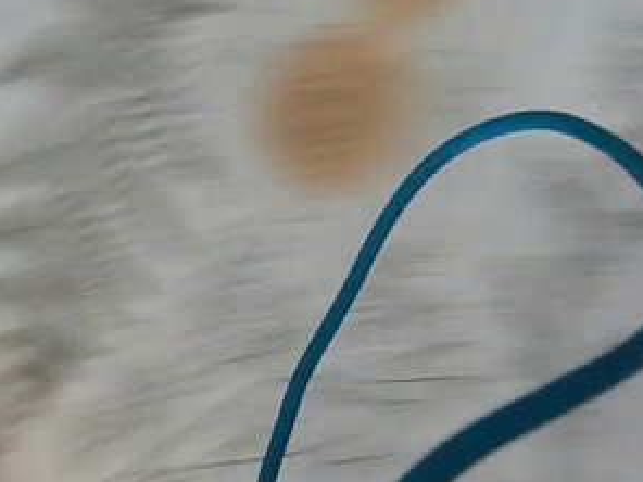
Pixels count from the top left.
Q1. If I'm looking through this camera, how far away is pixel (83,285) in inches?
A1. around 9.7 inches

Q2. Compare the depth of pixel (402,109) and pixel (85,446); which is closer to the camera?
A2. pixel (402,109)

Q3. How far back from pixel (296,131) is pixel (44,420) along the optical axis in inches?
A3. around 1.6 inches

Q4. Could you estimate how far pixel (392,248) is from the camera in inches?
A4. around 8.0 inches

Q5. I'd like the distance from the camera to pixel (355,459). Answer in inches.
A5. around 8.1 inches

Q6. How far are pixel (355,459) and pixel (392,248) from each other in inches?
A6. around 2.0 inches

